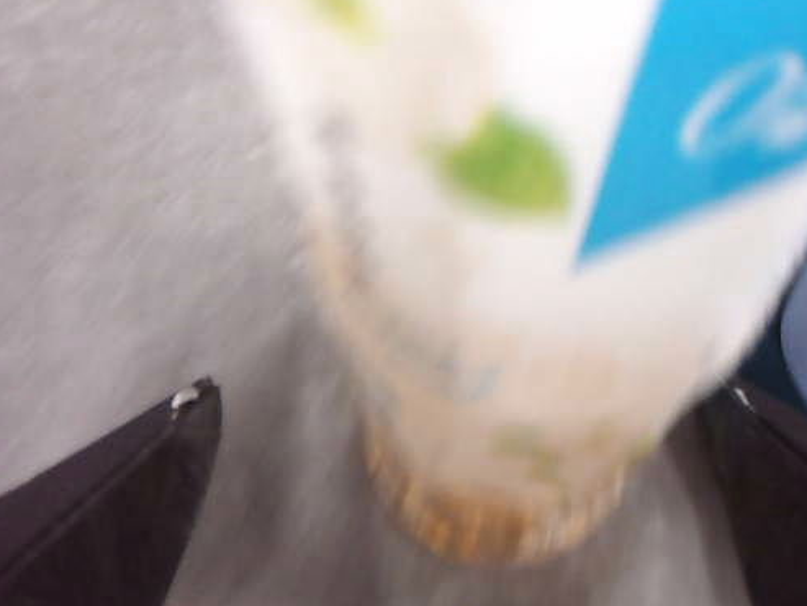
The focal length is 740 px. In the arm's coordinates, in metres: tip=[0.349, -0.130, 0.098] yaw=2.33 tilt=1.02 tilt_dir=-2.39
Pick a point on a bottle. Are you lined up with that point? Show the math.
Bottle: at (503, 235)
Spot straight below the gripper: (471, 395)
Gap right in the image ≈ 0.002 m
Gap up in the image ≈ -0.011 m (measured parallel to the ground, though from here the point appears above the landing spot)
Image right, in the arm's axes = (cos(yaw), sin(yaw)) = (cos(2.33), sin(2.33)) = (-0.688, 0.725)
Image up, in the arm's axes = (-sin(yaw), cos(yaw)) = (-0.725, -0.688)
Move = gap right * image right + gap up * image up = 0.002 * (-0.688, 0.725) + (-0.011) * (-0.725, -0.688) = (0.007, 0.009) m
New position = tip + move = (0.349, -0.130) + (0.007, 0.009) = (0.356, -0.121) m
Distance to move = sqrt(0.007^2 + 0.009^2) = 0.011 m
Lined up (within 0.02 m)? 0.011 < 0.02, so yes
